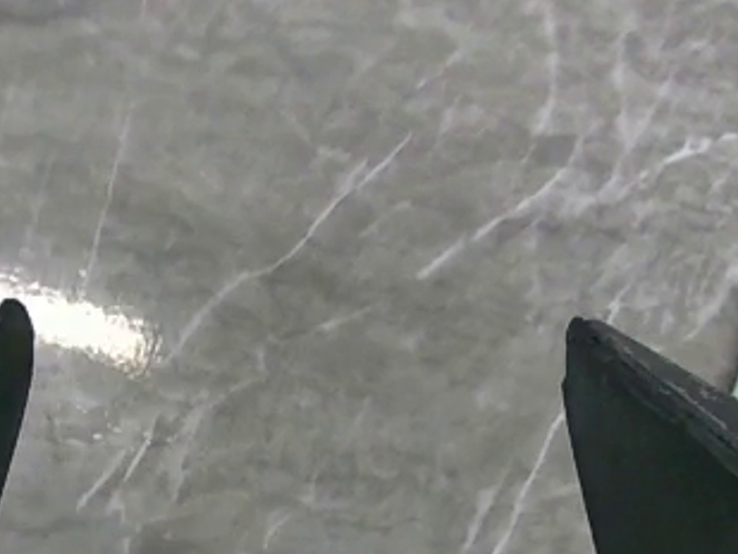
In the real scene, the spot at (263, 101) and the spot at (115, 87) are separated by two inches, point to point.
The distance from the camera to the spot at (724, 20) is seventeen inches.
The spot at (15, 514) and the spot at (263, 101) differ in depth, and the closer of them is the spot at (15, 514).
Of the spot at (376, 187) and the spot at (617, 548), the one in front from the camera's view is the spot at (617, 548).
